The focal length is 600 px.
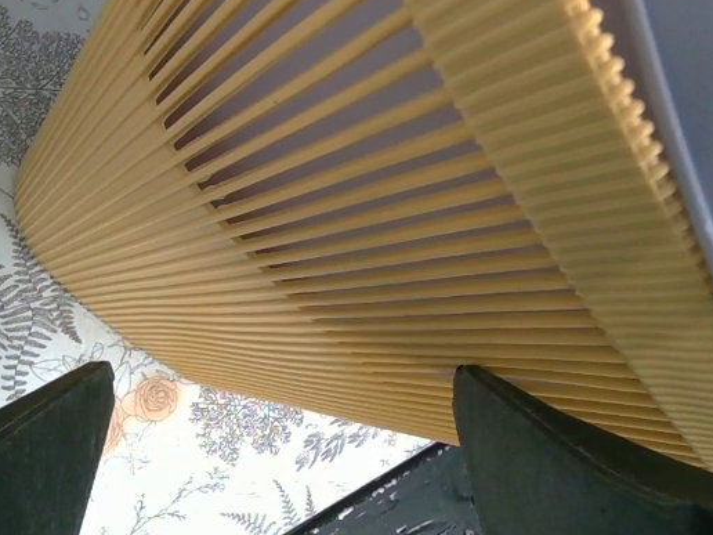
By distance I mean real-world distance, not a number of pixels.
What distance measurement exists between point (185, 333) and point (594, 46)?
199 millimetres

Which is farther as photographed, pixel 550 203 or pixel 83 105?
pixel 83 105

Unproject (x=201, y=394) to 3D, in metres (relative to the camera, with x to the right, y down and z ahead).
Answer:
(-0.095, 0.078, 0.352)

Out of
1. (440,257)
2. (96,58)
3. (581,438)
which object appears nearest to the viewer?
(581,438)

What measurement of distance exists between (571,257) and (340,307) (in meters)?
0.067

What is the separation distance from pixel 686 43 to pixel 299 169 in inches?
2.70

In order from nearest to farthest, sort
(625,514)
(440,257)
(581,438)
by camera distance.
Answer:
1. (625,514)
2. (581,438)
3. (440,257)

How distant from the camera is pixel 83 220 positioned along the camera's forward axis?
0.218 metres

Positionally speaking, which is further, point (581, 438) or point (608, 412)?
point (608, 412)

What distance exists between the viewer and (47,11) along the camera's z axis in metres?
0.318

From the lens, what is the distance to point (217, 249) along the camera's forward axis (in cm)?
16.7

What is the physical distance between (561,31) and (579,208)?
2.7 cm

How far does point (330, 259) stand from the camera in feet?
0.466

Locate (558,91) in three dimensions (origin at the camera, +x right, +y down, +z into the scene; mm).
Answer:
(26, -23, 83)

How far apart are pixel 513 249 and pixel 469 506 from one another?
0.446 meters

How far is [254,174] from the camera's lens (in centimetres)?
13.1

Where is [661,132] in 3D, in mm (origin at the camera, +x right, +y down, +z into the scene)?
(39, -17, 82)

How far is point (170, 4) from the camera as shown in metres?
0.121

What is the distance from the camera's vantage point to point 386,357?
164 millimetres

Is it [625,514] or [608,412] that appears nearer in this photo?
[625,514]

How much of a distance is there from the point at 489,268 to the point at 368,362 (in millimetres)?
65

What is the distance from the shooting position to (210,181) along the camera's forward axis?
144mm

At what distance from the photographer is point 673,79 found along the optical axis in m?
0.080
